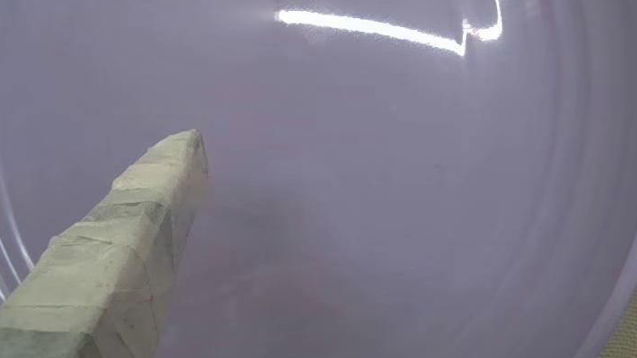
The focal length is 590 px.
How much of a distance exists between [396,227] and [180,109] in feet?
0.21

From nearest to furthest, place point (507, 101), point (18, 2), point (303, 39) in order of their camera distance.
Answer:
point (507, 101)
point (303, 39)
point (18, 2)

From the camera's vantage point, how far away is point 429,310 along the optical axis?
0.404ft

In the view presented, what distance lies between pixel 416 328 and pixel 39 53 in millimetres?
125

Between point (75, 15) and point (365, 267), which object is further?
point (75, 15)

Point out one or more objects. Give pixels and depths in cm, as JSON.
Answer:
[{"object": "plate", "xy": [266, 80], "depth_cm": 14.5}]

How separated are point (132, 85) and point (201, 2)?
2.8 cm

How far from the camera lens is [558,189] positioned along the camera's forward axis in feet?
0.36

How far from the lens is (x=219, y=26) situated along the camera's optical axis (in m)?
0.15

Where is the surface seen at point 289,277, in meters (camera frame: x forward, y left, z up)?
(0.137, 0.006, -0.023)

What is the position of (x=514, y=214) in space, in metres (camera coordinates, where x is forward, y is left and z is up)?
(0.116, -0.040, -0.007)

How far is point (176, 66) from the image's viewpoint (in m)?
0.15

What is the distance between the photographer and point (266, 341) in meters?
0.14

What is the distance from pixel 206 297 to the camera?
14.4 cm

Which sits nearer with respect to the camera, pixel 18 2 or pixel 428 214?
pixel 428 214

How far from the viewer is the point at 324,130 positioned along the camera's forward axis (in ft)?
0.45

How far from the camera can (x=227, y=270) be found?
14.2 centimetres
